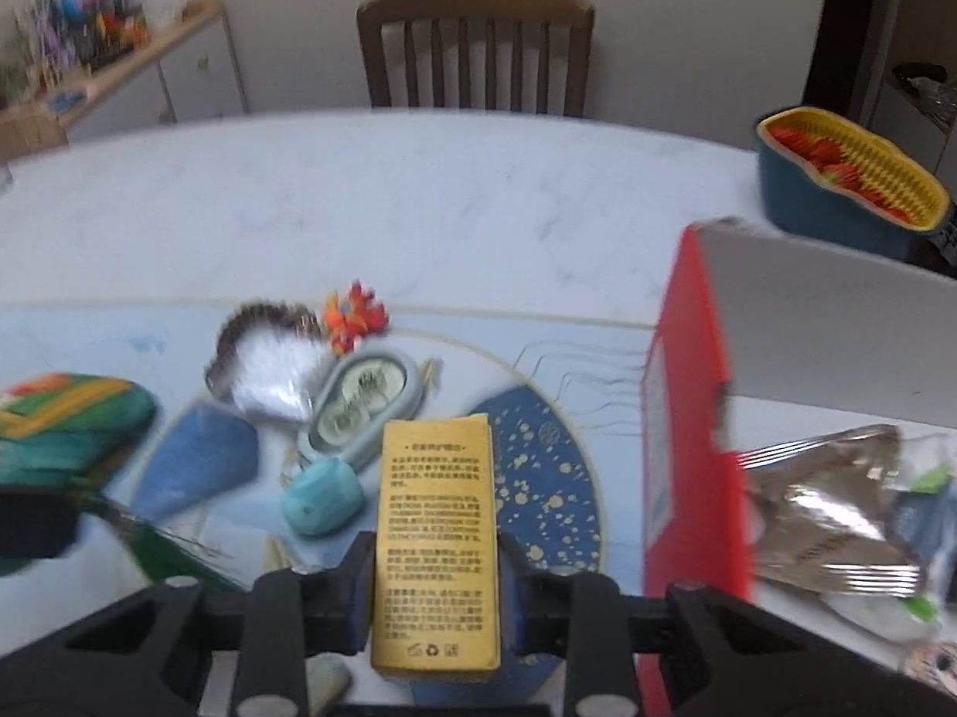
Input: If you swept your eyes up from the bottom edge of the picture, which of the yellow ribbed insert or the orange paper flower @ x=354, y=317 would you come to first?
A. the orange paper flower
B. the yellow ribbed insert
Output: A.
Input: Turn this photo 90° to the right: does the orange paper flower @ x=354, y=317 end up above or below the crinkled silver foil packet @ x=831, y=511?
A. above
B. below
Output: A.
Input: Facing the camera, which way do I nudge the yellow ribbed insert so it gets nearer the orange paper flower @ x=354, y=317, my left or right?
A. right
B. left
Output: A.
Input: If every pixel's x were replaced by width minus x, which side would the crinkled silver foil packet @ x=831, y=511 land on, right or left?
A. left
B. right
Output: A.
